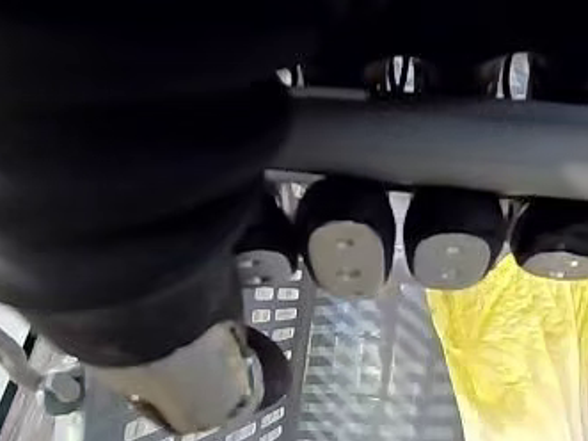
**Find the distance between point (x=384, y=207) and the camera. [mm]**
88 millimeters

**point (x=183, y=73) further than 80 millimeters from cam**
No

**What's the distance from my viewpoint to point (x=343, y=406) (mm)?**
368 millimeters

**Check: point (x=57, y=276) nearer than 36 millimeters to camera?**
No

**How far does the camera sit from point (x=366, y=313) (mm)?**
368 millimeters

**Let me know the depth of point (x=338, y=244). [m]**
0.088 meters

